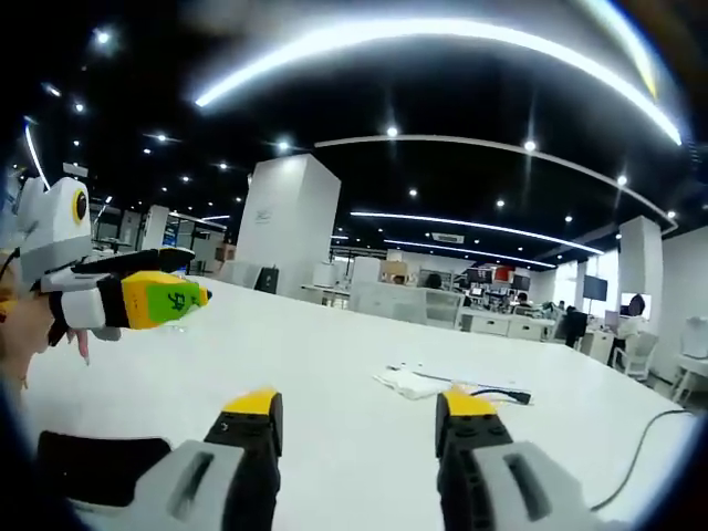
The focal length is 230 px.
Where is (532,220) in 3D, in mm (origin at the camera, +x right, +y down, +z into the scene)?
(3724, -1267, 3823)

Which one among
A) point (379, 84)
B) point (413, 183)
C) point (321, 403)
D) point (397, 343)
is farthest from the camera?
point (413, 183)

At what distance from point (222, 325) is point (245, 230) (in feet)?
9.289

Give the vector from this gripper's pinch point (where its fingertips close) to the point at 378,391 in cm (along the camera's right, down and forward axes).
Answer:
(1.9, 10.2, 17.7)

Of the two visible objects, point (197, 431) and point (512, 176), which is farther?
point (512, 176)

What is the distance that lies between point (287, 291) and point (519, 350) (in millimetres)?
2525

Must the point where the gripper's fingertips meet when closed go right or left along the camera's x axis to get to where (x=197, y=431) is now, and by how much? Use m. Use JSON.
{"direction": "left", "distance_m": 0.154}

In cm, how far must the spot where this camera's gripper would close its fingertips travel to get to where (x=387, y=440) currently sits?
12.3

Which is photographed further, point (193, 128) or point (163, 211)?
point (163, 211)

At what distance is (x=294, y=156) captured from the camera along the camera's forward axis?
106.07 inches

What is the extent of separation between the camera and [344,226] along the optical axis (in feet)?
17.432

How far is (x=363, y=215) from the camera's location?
5.086 meters

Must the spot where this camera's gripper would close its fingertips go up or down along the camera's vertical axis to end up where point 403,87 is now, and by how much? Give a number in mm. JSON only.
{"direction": "up", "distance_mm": 2038}

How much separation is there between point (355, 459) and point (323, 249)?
10.628 feet

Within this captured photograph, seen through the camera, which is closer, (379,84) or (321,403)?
(321,403)

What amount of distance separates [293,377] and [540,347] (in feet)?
2.816

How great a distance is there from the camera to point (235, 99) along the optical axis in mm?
1892

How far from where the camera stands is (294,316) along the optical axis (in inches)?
28.23

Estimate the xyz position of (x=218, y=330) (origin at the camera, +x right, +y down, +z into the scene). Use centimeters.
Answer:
(-29.9, 10.8, 43.2)

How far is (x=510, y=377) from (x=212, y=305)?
2.706 ft

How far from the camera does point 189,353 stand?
0.943ft

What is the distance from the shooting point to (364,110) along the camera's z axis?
2.192 m

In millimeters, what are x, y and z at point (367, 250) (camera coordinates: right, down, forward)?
(232, -658, 5158)

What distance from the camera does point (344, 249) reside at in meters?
5.297

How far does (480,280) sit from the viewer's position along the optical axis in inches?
174.69

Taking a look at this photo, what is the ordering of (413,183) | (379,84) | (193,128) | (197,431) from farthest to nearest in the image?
(413,183) > (193,128) > (379,84) > (197,431)

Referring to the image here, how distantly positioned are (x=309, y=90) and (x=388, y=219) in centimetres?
337.3
